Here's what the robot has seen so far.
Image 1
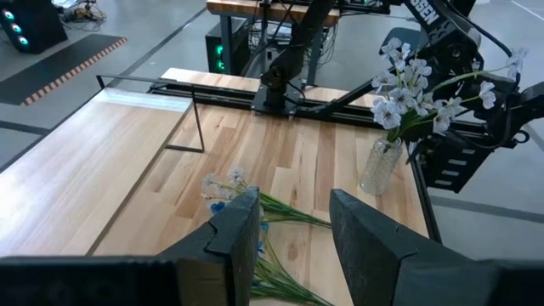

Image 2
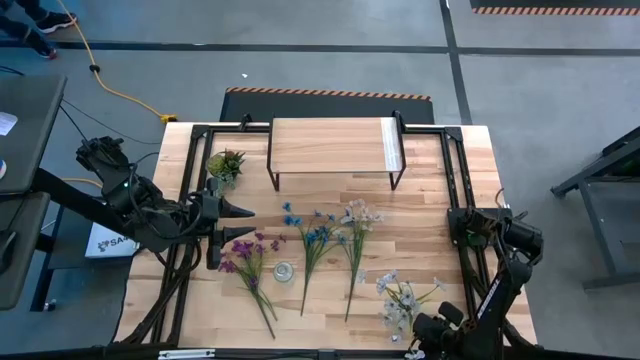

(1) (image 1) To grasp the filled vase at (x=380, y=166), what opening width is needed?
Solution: Approximately 57 millimeters
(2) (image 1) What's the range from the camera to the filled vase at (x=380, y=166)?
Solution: Approximately 534 millimeters
